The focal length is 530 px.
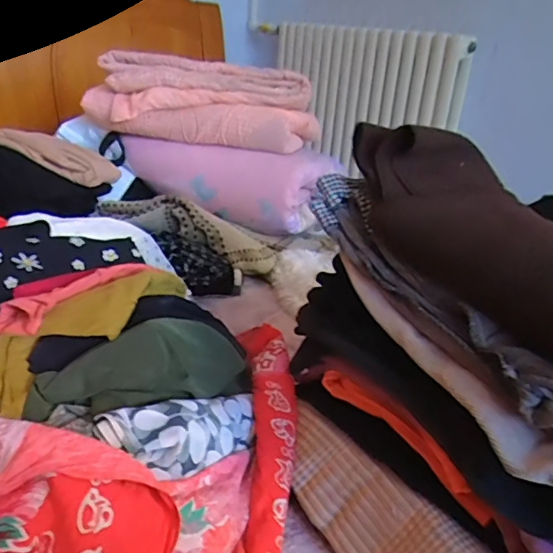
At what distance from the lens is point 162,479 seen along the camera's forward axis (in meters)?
0.52

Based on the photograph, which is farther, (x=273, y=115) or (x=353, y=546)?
(x=273, y=115)

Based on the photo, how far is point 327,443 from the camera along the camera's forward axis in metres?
0.62

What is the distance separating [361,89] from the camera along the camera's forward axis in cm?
200.1

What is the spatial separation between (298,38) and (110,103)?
1158 millimetres

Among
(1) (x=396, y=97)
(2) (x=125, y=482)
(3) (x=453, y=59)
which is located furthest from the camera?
(1) (x=396, y=97)

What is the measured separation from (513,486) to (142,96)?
1.13 m

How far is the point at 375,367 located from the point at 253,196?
2.512 feet

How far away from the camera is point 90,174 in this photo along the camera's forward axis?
47.71 inches

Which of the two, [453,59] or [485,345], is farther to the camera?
[453,59]

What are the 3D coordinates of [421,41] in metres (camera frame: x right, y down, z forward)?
(0.469, -0.760, 1.701)

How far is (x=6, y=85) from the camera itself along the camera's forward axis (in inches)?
70.85

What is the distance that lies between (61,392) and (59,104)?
165.0cm

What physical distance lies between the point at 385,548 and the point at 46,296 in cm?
45.6

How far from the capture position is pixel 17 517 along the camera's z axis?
460mm

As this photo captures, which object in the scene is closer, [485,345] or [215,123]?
[485,345]

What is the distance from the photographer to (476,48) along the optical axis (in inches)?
62.23

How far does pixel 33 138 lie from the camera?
48.30 inches

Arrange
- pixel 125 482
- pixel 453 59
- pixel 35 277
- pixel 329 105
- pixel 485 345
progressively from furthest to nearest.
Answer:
pixel 329 105
pixel 453 59
pixel 35 277
pixel 125 482
pixel 485 345

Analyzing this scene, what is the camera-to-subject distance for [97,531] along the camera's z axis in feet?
1.49

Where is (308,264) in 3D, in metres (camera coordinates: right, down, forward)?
(0.068, -0.026, 1.133)

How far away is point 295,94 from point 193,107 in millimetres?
243

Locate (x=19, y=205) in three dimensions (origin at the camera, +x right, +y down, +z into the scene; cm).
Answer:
(-55.6, -15.3, 113.9)
